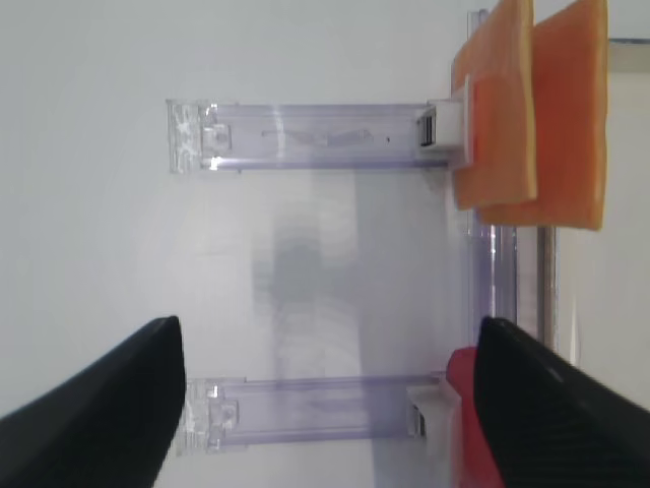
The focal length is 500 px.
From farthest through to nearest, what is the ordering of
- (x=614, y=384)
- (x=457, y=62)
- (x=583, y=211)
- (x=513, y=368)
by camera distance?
(x=614, y=384), (x=457, y=62), (x=583, y=211), (x=513, y=368)

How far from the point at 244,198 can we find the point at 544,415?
213mm

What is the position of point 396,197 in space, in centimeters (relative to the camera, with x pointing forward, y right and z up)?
(28.2, 4.0, 1.4)

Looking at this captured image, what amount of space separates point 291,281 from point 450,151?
11.1cm

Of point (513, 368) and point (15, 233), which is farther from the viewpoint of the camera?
point (15, 233)

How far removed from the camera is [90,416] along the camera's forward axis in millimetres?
77

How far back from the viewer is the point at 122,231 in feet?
0.894

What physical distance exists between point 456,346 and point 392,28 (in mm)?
182

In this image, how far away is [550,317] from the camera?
0.924ft

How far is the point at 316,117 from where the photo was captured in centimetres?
27.8

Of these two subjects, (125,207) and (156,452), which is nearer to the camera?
(156,452)

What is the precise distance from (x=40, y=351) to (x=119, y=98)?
14.3 cm

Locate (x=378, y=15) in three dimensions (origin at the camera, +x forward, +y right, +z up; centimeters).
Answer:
(27.9, 2.9, 11.5)

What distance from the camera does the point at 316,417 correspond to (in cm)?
28.1

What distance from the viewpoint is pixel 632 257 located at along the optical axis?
0.288 m

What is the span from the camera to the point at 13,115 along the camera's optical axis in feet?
0.881

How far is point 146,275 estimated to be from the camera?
0.274 meters

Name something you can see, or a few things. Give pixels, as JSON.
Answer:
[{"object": "clear rack", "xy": [306, 133]}, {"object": "red tomato slice", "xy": [469, 408]}]
